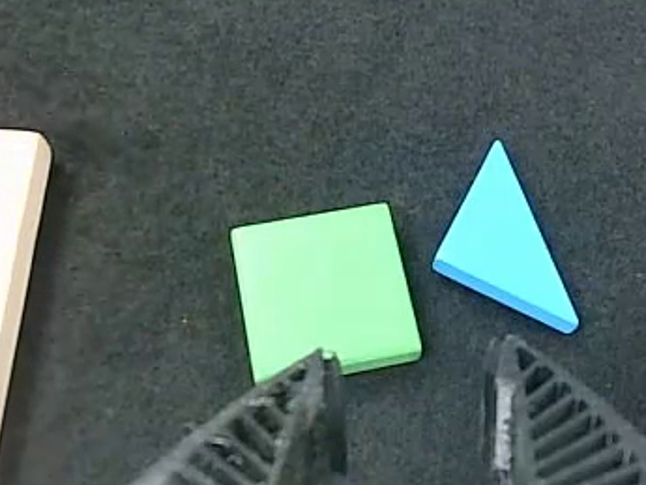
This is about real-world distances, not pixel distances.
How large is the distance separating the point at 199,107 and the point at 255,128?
15mm

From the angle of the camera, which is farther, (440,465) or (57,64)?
(57,64)

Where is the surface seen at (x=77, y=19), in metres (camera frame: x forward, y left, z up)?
(0.224, 0.061, 0.056)

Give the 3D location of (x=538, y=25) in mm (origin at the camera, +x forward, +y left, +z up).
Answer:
(220, -56, 57)

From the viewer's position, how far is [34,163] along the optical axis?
20.2 centimetres

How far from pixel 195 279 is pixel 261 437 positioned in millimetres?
86

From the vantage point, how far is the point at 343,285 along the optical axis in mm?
182

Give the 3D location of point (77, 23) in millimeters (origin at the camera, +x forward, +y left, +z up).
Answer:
(223, 61, 55)

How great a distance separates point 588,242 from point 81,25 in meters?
0.14

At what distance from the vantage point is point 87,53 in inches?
8.64

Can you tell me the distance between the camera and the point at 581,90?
0.693ft

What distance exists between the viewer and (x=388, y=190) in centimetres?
20.1

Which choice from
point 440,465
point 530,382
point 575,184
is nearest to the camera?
point 530,382

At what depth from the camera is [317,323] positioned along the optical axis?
0.18 metres

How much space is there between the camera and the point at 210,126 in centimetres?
21.0

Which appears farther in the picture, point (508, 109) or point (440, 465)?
point (508, 109)

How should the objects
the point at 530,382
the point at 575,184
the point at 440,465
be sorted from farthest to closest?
1. the point at 575,184
2. the point at 440,465
3. the point at 530,382

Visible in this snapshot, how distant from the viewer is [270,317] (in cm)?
18.0

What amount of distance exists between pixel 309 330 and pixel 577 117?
88 millimetres

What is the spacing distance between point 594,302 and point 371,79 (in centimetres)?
7.8

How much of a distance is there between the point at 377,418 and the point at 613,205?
0.251 ft

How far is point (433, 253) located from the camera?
0.19 m

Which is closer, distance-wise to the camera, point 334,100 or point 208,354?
point 208,354
